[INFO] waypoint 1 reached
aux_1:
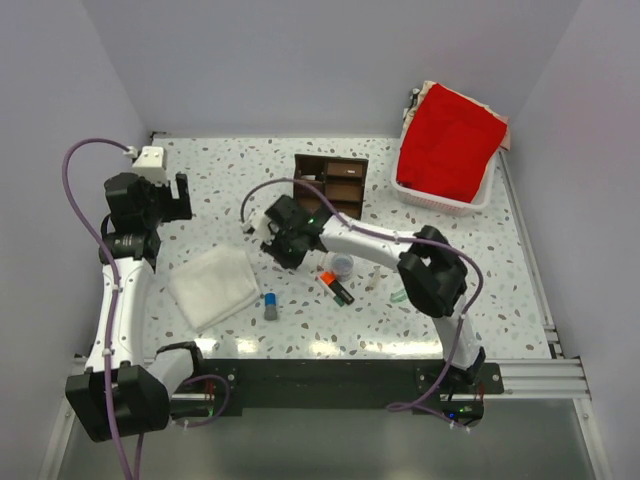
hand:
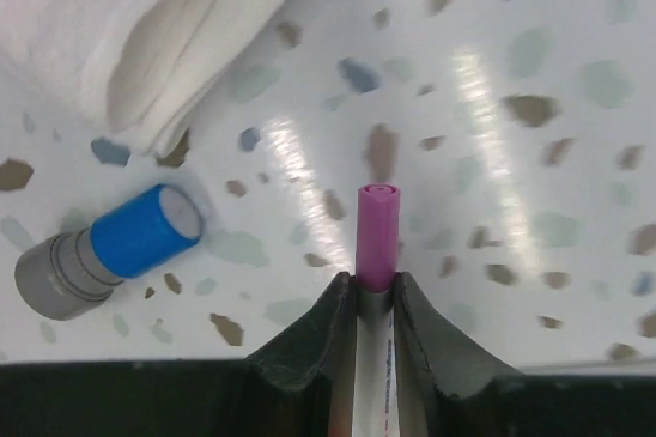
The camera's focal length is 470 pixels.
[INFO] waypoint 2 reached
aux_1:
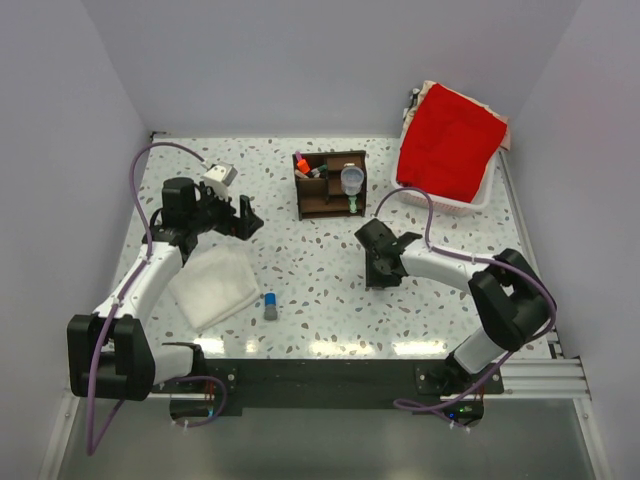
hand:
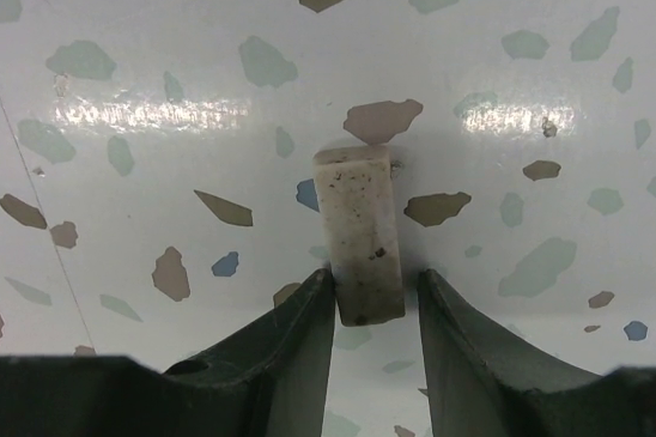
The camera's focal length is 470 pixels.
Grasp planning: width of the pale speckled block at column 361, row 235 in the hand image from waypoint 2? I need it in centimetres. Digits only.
2.0
